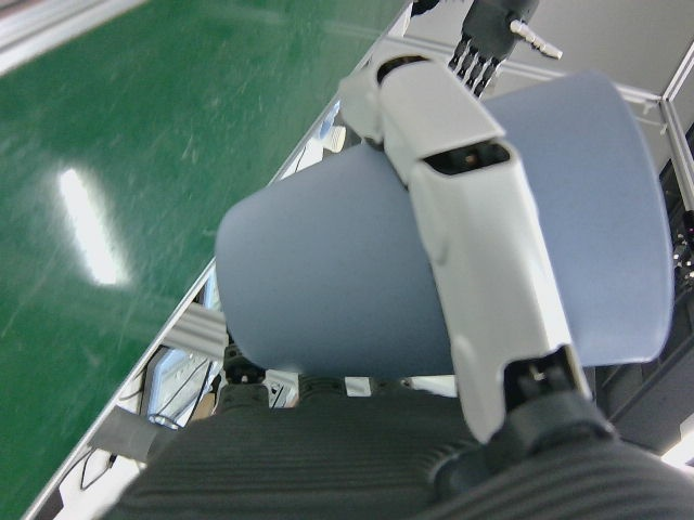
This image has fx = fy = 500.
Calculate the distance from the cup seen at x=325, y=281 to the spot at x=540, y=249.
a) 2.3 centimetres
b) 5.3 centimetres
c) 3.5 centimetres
b
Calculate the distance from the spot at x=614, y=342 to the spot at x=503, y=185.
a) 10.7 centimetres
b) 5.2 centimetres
b
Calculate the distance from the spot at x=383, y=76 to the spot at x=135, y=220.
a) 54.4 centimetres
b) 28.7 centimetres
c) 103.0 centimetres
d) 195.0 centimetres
b
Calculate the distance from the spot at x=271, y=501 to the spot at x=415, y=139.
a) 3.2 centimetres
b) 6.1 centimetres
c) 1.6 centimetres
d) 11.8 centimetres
b
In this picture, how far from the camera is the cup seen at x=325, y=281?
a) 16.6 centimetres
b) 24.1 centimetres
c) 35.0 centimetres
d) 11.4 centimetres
d
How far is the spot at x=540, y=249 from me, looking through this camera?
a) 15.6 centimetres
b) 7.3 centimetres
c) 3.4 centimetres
b
